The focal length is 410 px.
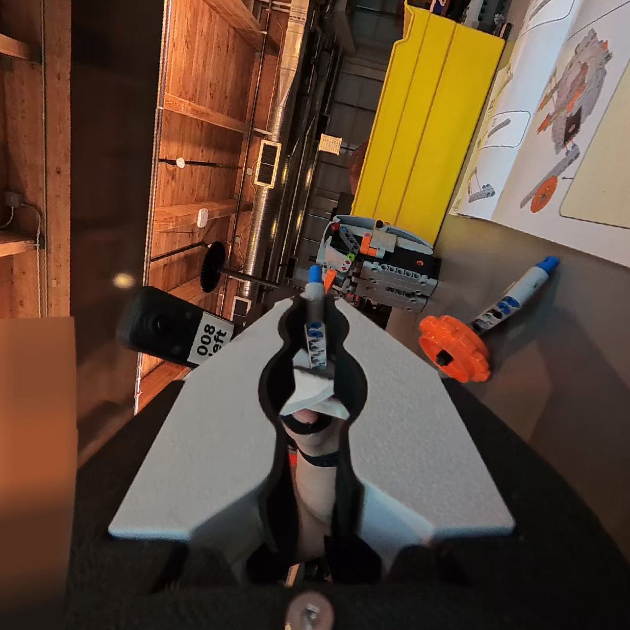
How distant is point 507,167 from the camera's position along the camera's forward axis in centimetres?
23.7

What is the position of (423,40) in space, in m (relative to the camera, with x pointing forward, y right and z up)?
(0.407, 0.105, 0.262)

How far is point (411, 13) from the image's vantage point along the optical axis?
0.402 m

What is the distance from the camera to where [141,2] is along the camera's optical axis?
2678 millimetres

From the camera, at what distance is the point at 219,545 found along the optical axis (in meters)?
0.064

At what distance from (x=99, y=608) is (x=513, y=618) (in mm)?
53

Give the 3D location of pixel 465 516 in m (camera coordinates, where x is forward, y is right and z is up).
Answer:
(0.064, 0.024, -0.033)

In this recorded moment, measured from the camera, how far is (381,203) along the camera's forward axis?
46.3 centimetres

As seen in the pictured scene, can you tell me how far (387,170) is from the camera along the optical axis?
0.451m

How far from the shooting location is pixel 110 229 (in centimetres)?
319.1

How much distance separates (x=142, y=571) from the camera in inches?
2.26

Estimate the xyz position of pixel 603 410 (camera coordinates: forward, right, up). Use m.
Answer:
(0.105, 0.075, -0.025)

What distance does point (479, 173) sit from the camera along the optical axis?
0.256 metres

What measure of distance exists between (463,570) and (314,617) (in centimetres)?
2.3
